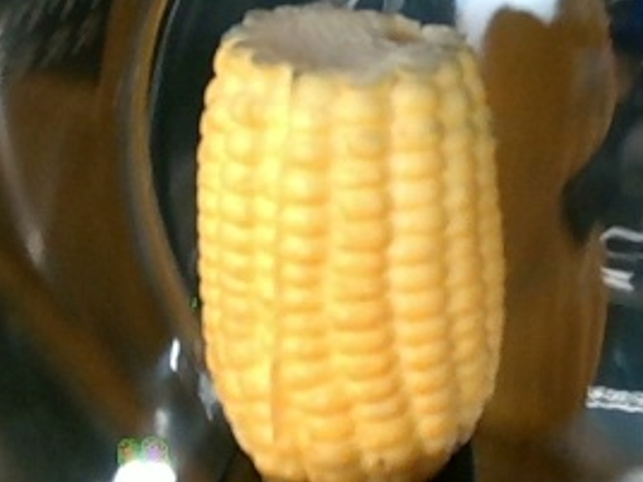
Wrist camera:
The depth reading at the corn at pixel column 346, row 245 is 0.122m.
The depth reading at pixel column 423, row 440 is 0.132m.
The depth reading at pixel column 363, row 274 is 0.123m.
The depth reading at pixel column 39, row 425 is 0.285m.
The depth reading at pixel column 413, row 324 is 0.127m.
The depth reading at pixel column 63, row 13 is 0.231m.
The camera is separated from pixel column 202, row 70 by 0.218m.
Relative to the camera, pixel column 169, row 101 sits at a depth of 0.232m.
